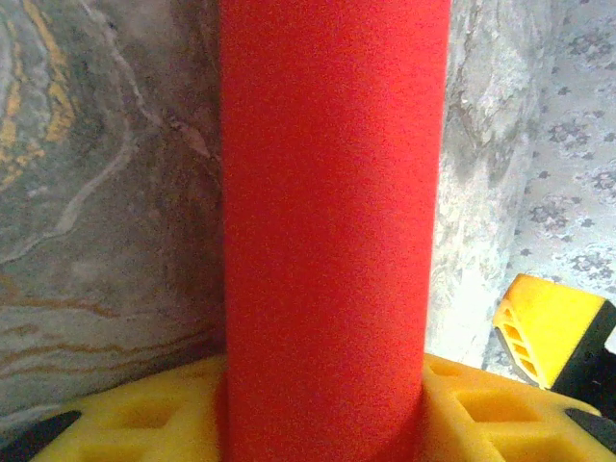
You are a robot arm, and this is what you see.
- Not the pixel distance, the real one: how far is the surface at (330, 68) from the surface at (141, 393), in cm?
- 6.6 centimetres
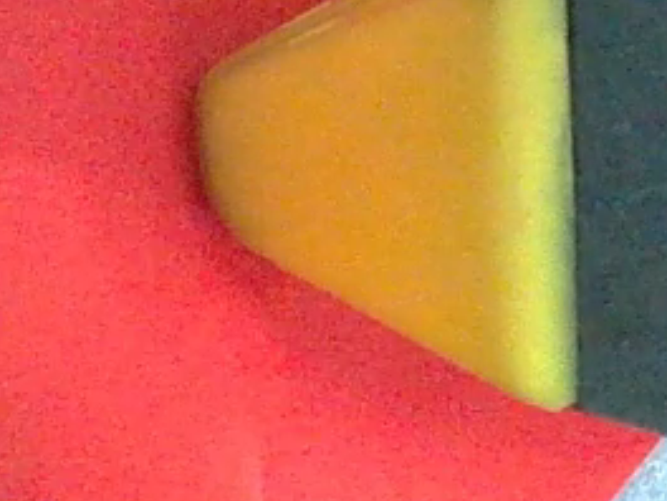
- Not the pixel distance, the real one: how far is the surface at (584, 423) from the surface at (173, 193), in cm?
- 8.8 centimetres
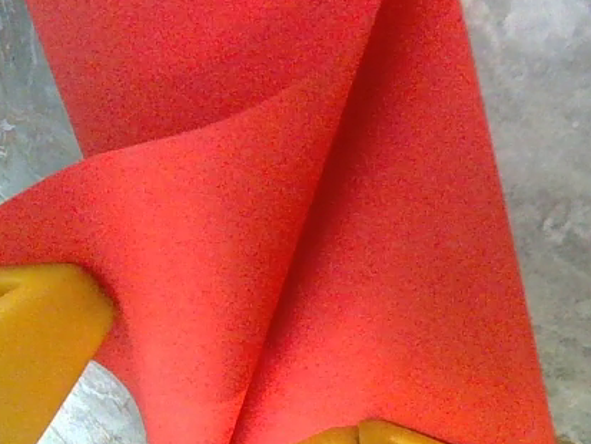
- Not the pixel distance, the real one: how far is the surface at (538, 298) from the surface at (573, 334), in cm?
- 0.5 centimetres
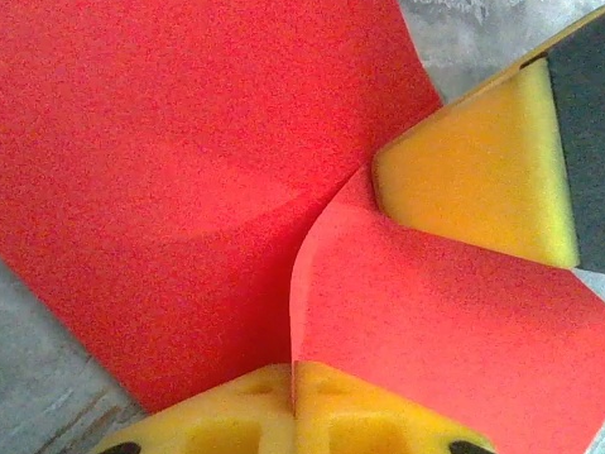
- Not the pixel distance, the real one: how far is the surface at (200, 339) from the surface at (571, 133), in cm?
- 7.0 centimetres
